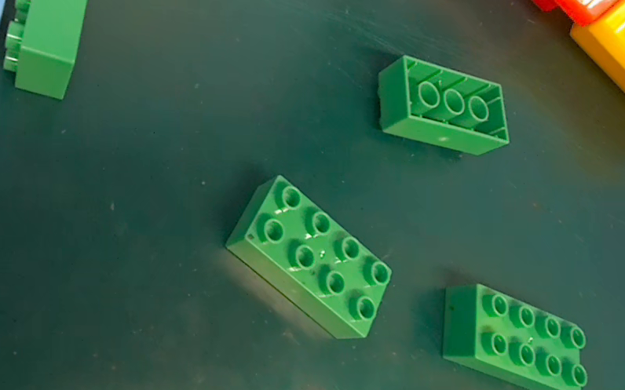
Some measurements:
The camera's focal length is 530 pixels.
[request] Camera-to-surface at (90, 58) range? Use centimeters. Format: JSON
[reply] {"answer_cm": 20.4}
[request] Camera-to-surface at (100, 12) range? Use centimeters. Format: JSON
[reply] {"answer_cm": 21.1}
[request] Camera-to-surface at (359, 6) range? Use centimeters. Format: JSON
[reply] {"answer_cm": 29.8}
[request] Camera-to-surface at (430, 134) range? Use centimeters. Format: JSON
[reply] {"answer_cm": 28.4}
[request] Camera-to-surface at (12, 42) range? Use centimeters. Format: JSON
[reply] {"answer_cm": 16.2}
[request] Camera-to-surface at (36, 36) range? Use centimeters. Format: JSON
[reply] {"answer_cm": 16.3}
